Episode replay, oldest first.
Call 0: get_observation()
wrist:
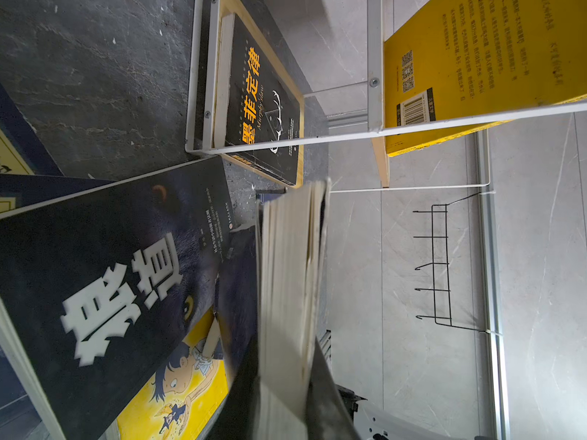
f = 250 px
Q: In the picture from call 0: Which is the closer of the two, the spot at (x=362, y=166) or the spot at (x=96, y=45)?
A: The spot at (x=96, y=45).
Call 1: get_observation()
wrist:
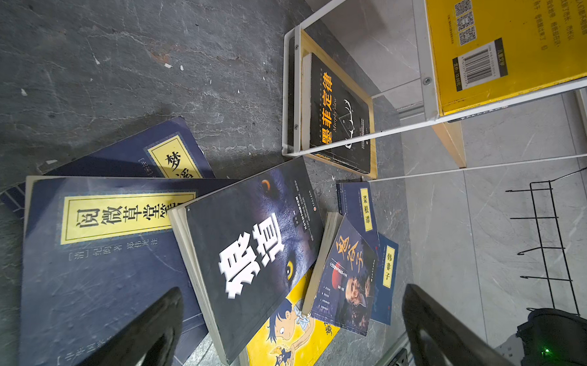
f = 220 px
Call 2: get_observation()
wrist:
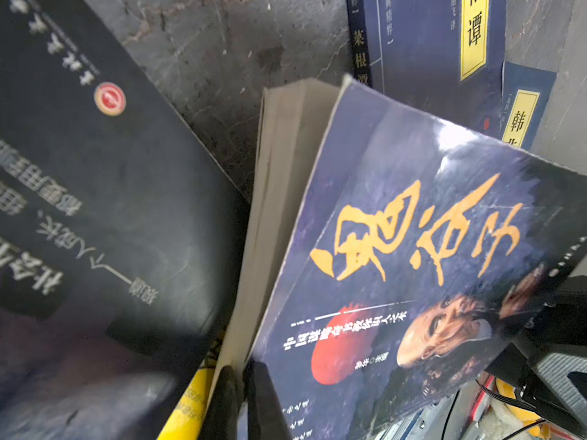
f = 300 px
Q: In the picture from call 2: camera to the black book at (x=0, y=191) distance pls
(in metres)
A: Approximately 0.045 m.
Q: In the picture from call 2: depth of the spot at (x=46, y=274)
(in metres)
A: Approximately 0.052 m.
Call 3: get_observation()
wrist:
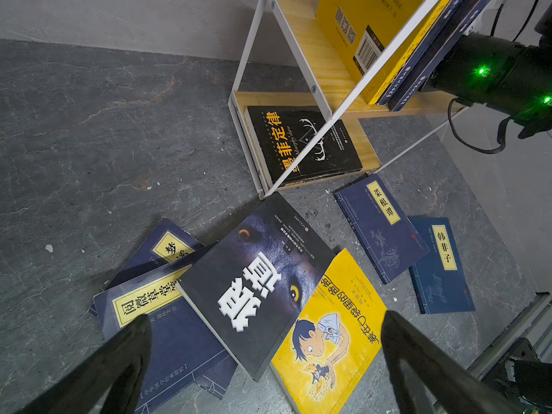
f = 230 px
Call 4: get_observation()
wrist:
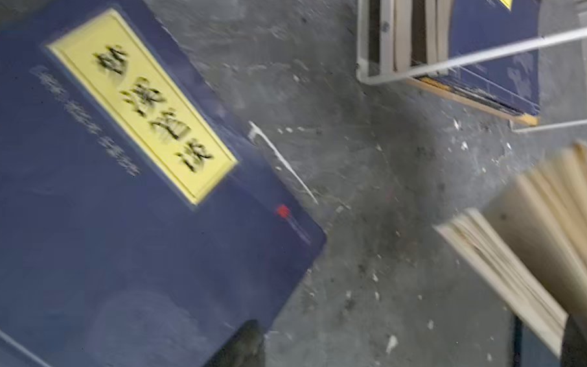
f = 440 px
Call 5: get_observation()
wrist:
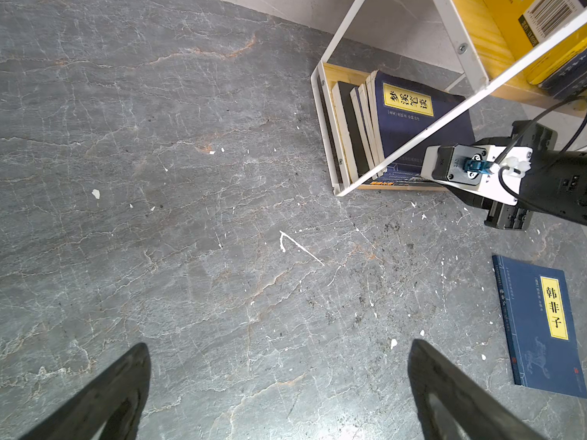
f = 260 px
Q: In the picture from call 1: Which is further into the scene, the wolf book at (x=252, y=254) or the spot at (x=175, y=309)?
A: The wolf book at (x=252, y=254).
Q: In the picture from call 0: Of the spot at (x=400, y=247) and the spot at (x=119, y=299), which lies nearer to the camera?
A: The spot at (x=119, y=299).
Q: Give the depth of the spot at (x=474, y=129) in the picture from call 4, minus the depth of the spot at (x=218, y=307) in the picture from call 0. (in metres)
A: 0.184 m.
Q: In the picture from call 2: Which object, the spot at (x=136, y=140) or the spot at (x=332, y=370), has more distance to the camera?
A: The spot at (x=332, y=370).
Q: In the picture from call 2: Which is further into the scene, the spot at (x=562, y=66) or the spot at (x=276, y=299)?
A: The spot at (x=562, y=66).
